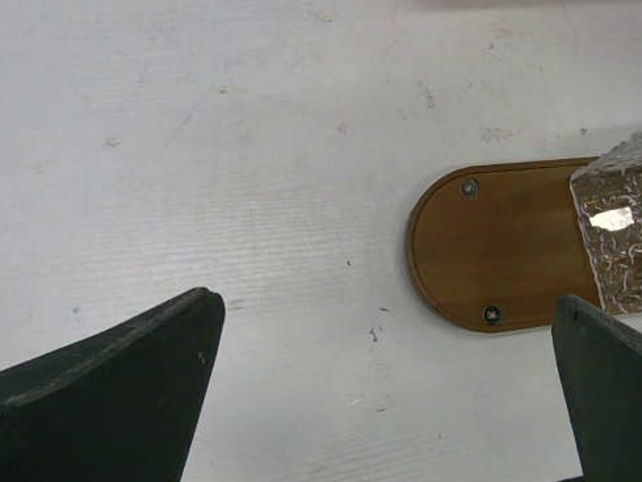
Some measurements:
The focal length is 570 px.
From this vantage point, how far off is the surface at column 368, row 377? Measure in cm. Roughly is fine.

34 centimetres

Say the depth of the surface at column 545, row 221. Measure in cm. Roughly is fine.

33 centimetres

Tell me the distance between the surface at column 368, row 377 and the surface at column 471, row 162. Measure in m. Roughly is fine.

0.15 metres

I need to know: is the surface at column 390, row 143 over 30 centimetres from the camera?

Yes

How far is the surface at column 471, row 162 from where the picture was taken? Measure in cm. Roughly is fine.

36 centimetres

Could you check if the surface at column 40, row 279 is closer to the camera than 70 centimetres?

Yes

